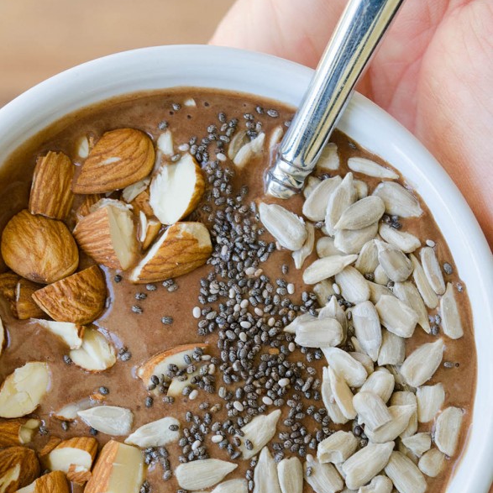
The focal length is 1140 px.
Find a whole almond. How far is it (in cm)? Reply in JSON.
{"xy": [116, 162], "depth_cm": 22.3}
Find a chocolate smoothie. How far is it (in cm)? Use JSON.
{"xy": [217, 378], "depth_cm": 22.5}
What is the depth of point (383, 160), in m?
0.227
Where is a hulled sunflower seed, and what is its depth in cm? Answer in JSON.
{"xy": [202, 473], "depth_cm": 22.4}
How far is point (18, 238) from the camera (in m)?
0.224
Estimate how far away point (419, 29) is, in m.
0.262
